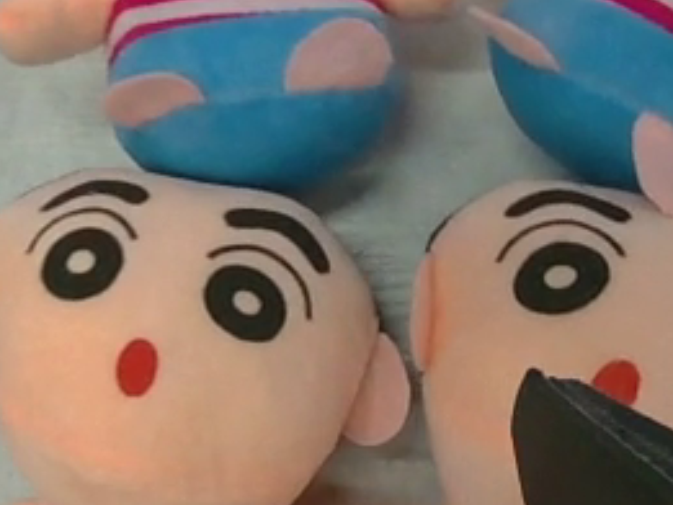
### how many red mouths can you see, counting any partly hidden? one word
Two

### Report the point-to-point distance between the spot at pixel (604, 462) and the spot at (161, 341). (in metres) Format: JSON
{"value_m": 0.150}

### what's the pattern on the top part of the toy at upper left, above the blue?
pink and white stripes

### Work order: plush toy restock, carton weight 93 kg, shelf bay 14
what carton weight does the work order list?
93 kg

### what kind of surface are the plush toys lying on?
They're lying on a pale greyish surface.

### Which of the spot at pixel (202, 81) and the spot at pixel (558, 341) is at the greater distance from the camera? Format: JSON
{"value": "spot at pixel (202, 81)"}

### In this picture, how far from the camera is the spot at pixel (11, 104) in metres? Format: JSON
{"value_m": 0.363}

